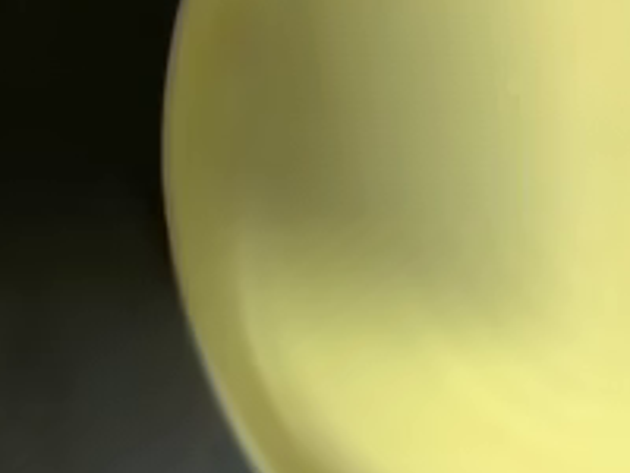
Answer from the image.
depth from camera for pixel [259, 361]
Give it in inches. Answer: roughly 7.2 inches
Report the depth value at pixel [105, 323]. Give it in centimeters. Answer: roughly 18.3 centimeters
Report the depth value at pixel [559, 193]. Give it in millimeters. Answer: roughly 198 millimeters
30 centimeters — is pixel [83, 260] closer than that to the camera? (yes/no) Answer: yes
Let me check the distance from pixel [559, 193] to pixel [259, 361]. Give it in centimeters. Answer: roughly 6.6 centimeters
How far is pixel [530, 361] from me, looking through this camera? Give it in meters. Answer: roughly 0.195 meters
